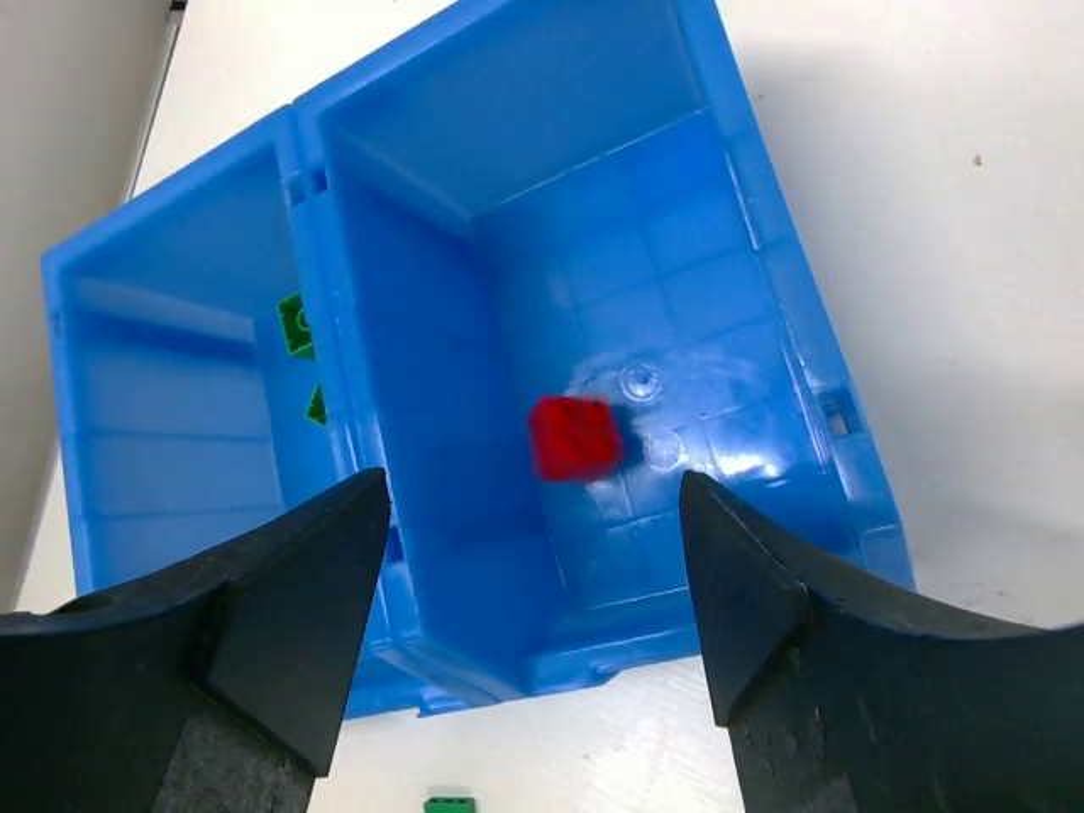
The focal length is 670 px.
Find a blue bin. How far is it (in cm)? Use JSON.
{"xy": [764, 256], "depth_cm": 17.8}
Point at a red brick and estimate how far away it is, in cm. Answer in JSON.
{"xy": [576, 436], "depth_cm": 27.4}
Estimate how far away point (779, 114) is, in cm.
29.0
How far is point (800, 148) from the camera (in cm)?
28.5
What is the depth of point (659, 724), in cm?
28.4
